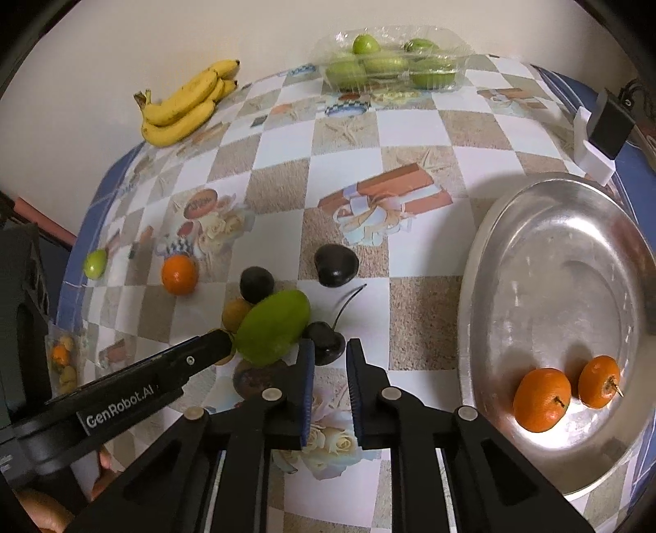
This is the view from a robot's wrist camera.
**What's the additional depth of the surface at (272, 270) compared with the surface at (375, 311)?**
by 3.2 cm

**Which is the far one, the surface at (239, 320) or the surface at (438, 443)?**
The surface at (239, 320) is further away.

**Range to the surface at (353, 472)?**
13.2 cm or so.

